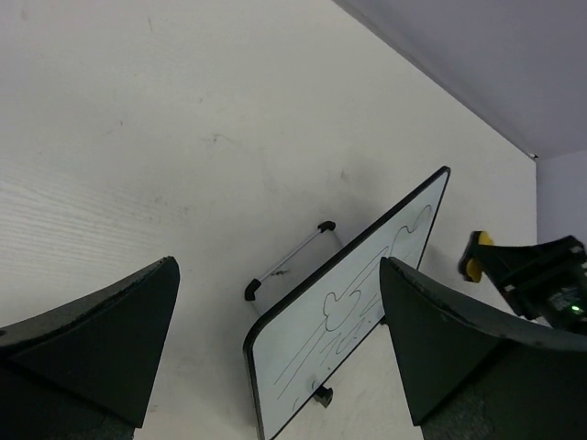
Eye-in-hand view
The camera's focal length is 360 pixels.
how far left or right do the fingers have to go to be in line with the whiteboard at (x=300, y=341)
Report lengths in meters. It's 0.012 m right.
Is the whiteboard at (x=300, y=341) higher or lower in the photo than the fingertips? The whiteboard at (x=300, y=341) is lower in the photo.
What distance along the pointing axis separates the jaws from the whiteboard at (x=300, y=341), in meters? About 0.033 m, forward only.
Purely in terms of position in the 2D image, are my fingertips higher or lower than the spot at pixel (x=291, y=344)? The fingertips are higher in the 2D image.
